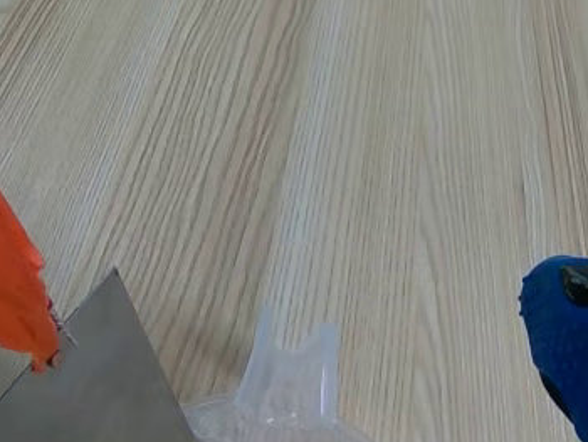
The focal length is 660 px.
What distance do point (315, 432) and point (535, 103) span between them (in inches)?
12.27

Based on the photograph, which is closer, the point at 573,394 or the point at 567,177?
the point at 573,394

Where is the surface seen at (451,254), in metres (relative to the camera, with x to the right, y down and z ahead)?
(0.081, 0.018, 0.338)

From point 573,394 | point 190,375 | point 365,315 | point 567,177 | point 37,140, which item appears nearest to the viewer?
point 573,394

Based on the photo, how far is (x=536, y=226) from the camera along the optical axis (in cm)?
36.1

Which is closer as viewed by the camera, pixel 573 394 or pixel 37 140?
pixel 573 394

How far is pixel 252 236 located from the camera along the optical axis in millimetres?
322

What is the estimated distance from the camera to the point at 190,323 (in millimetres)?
289

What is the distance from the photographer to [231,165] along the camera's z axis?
346 mm

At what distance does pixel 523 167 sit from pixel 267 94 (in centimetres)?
15.6

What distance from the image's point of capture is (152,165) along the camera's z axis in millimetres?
336

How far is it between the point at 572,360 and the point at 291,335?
0.204 metres

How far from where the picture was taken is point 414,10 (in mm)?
457

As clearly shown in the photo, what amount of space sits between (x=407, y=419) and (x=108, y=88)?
23.1 cm

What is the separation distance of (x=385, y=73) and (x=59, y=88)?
7.50 inches

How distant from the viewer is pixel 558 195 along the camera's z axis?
1.239 ft

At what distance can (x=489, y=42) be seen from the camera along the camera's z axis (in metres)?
0.453

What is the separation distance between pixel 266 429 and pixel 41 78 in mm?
246

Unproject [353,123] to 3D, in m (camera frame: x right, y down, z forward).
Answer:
(0.034, -0.055, 0.381)

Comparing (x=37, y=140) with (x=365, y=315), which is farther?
(x=37, y=140)

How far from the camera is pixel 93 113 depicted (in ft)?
1.143

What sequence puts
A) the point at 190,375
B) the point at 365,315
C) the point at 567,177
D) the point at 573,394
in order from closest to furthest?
the point at 573,394, the point at 190,375, the point at 365,315, the point at 567,177

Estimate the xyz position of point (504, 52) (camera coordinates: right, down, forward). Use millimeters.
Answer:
(144, -114, 450)
